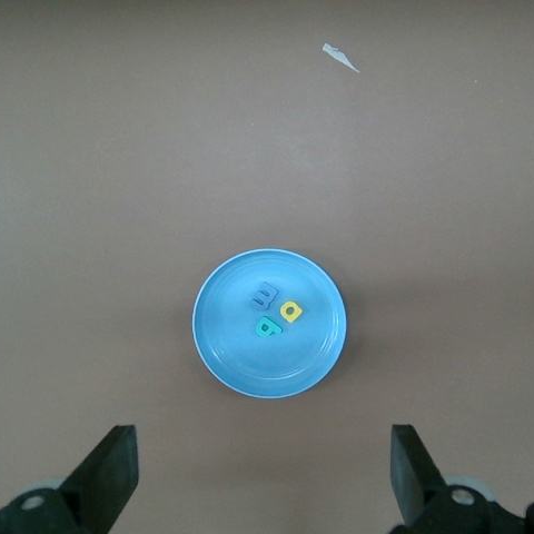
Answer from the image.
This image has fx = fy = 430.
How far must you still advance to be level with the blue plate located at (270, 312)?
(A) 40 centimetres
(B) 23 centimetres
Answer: A
